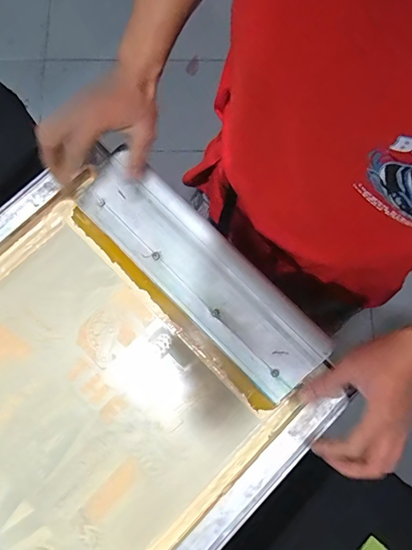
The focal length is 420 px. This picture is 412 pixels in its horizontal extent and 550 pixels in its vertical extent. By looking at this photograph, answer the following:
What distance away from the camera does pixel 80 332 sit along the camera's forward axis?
20.28 inches

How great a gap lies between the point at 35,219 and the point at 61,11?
167.0cm

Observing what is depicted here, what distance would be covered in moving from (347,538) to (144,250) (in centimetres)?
41.0

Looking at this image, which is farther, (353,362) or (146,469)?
(146,469)

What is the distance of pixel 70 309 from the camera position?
20.45 inches

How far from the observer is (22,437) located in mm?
487

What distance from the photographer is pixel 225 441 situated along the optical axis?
0.490 metres

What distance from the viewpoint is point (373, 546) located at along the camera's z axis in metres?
0.475

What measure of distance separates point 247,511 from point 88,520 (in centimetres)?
18.0

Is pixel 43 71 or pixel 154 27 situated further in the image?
pixel 43 71

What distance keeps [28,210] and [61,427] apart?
268 millimetres

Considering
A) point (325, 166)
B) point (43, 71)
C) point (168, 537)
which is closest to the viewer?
point (325, 166)

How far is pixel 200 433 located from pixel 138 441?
7.4 cm

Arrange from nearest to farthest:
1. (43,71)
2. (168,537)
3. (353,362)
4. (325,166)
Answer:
1. (325,166)
2. (353,362)
3. (168,537)
4. (43,71)

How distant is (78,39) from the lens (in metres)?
1.854

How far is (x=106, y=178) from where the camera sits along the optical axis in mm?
516

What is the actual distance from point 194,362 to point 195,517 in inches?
6.75

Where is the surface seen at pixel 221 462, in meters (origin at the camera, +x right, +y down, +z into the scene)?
(0.018, 0.218, 0.486)

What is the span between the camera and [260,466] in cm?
47.1

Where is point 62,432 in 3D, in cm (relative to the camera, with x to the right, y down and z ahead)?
(-16.7, 18.3, 48.7)

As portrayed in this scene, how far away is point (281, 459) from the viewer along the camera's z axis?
472 mm

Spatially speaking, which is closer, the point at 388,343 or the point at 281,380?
the point at 388,343

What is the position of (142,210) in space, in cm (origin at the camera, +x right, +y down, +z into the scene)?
(-7.7, -7.9, 50.8)
